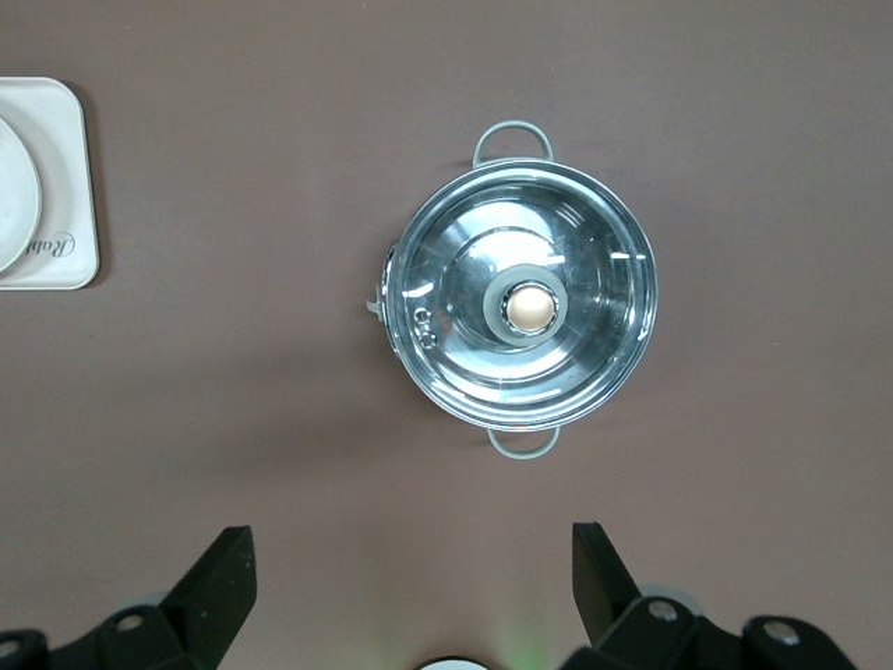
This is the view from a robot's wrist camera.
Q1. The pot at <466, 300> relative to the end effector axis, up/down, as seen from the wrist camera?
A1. up 5.2 cm

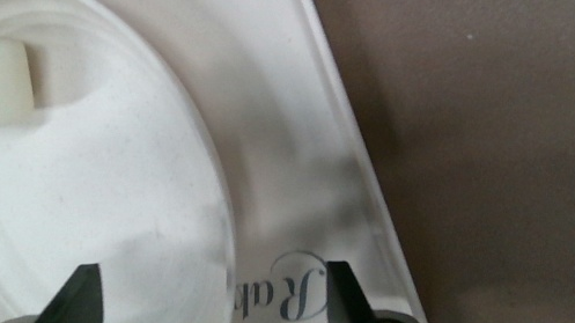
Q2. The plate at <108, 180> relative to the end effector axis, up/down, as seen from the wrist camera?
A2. up 2.8 cm

